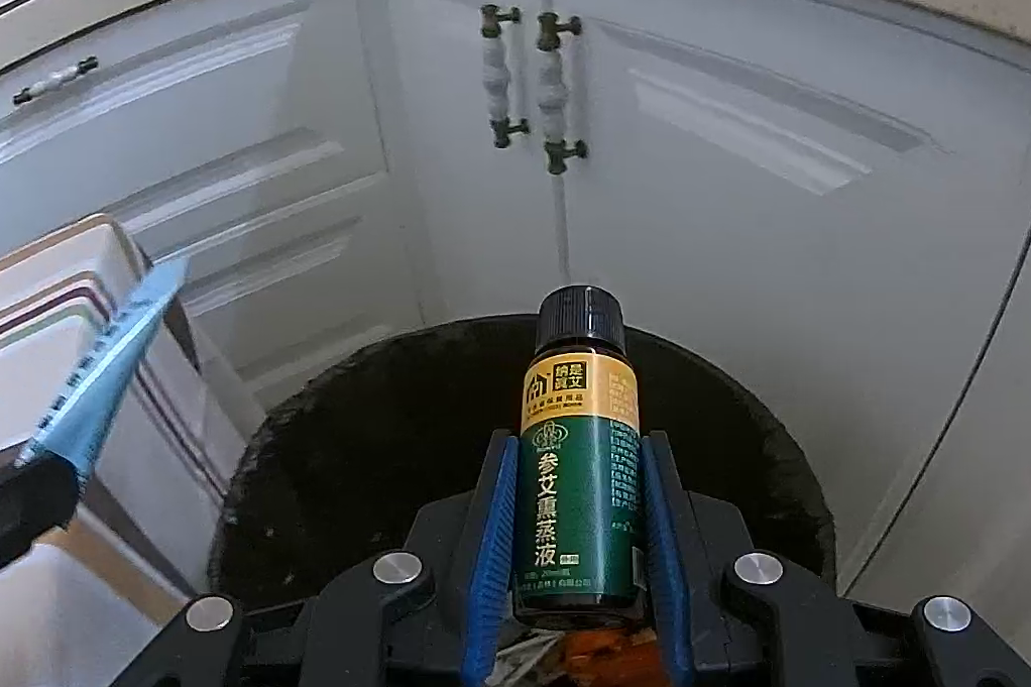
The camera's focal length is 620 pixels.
1. If only the right half of the picture were kept, would the part of the black trash bin @ (335,477) be cropped out?
yes
2. With x growing to the right, is centre_x minus the black trash bin @ (335,477)'s x less than zero?
no
3. If this photo were flipped upside down, would the small dark bottle @ (576,560) appear above the black cap @ (581,314)?
yes
